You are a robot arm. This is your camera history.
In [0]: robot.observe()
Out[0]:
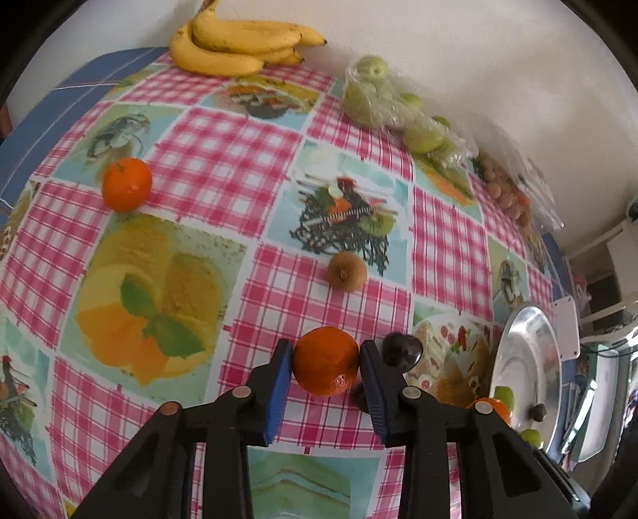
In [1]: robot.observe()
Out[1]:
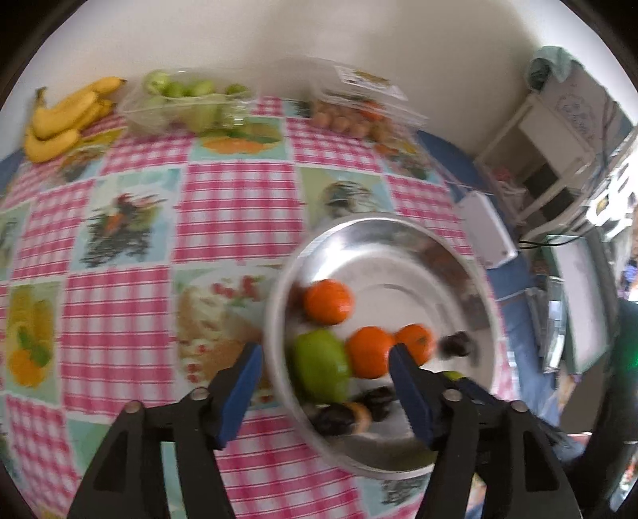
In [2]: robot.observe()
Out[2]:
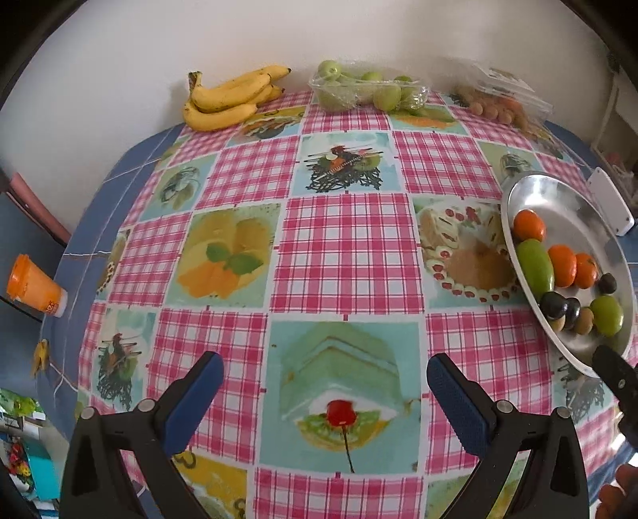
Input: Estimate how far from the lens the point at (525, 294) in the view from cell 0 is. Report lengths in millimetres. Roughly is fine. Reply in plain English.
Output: The distance from the camera to the point at (525, 294) in the view from cell 0 comes out to 260 millimeters.
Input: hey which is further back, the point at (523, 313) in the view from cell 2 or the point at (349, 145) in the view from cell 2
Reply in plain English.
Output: Of the point at (523, 313) in the view from cell 2 and the point at (349, 145) in the view from cell 2, the more remote from the camera is the point at (349, 145) in the view from cell 2.
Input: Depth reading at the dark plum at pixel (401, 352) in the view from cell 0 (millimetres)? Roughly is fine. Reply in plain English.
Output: The dark plum at pixel (401, 352) in the view from cell 0 is at a depth of 142 millimeters.
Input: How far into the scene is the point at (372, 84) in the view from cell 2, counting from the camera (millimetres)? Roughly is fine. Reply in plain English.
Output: The distance between the lens and the point at (372, 84) in the view from cell 2 is 249 millimeters.
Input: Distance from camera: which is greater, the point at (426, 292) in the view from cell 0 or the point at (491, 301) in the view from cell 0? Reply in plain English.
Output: Seen from the camera, of the point at (426, 292) in the view from cell 0 and the point at (491, 301) in the view from cell 0 the further one is the point at (491, 301) in the view from cell 0.
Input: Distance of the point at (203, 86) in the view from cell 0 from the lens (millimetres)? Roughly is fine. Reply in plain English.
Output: The camera sees the point at (203, 86) in the view from cell 0 at a depth of 191 millimeters.
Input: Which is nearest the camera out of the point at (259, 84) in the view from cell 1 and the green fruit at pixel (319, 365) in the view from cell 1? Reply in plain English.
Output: Of the point at (259, 84) in the view from cell 1 and the green fruit at pixel (319, 365) in the view from cell 1, the camera is closer to the green fruit at pixel (319, 365) in the view from cell 1.
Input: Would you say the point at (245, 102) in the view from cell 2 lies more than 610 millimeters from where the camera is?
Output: No.
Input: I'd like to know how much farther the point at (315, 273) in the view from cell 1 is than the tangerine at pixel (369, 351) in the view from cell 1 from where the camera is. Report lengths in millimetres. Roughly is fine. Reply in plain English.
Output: The extra depth of the point at (315, 273) in the view from cell 1 over the tangerine at pixel (369, 351) in the view from cell 1 is 37 millimeters.
